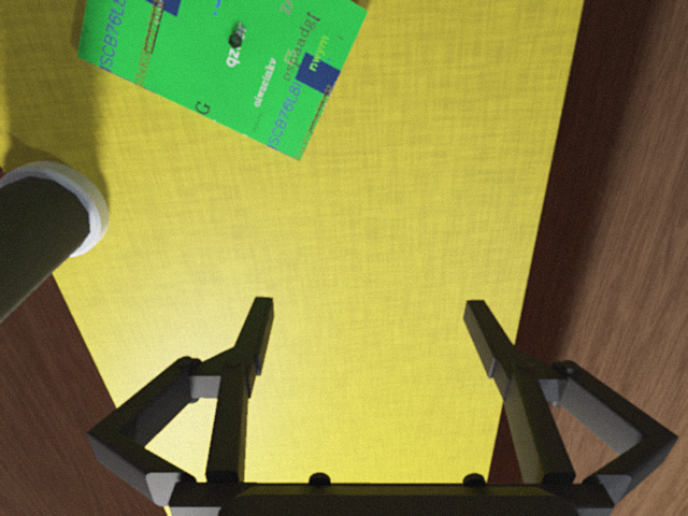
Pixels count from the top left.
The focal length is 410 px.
Let me know the depth of the book near [219, 76]. Answer: 33 cm.
Let me know the depth of the nut near [230, 42]. Answer: 31 cm.
Let me know the depth of the spot at pixel [184, 330]. Answer: 47 cm.
